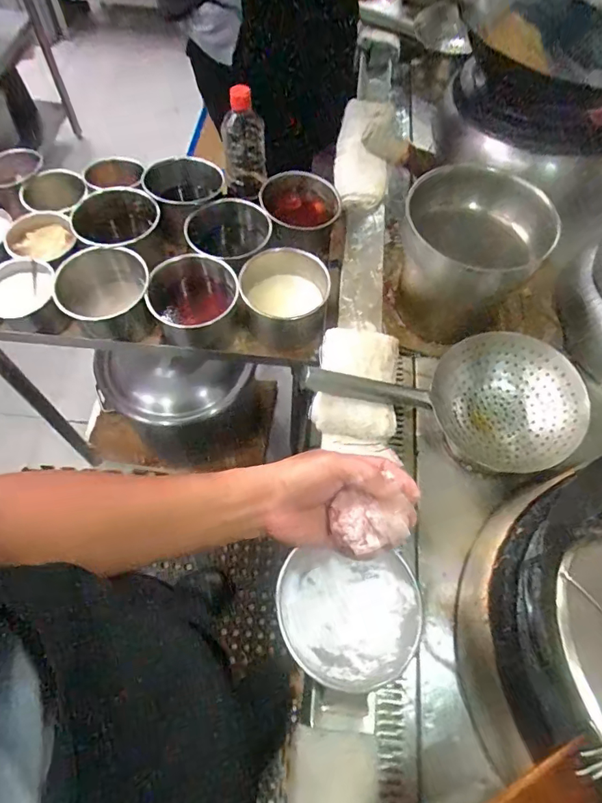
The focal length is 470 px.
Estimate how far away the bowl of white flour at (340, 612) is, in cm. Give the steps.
Opposite edges: (277, 619), (422, 619)
Actual size ≈ 16.7 cm
Size in the image = 422 − 277 = 145 px
Distance = focal length × actual size / size in the image = 470 × 16.7 / 145 = 54.1 cm
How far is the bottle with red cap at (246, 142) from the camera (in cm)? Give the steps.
Opposite edges: (240, 84), (246, 199)
Actual size ≈ 20.0 cm
Size in the image = √((246 − 240)² + (199 − 84)²) = 115 px
Distance = focal length × actual size / size in the image = 470 × 20.0 / 115 = 81.7 cm
